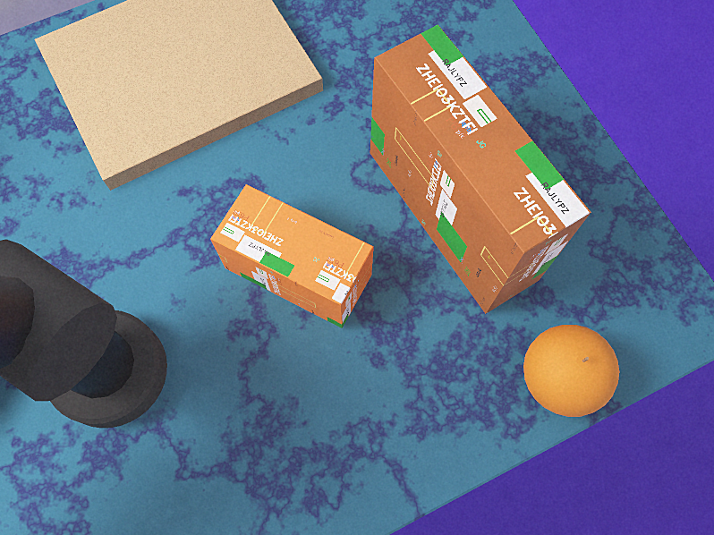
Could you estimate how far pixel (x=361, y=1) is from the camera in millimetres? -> 800
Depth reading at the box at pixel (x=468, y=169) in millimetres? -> 542
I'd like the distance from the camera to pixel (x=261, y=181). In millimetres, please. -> 718
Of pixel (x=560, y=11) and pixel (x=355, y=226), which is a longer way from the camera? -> pixel (x=560, y=11)
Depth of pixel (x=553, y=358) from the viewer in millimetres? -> 584
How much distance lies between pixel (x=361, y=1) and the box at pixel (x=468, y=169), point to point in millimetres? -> 356
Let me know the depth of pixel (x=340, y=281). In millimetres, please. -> 599
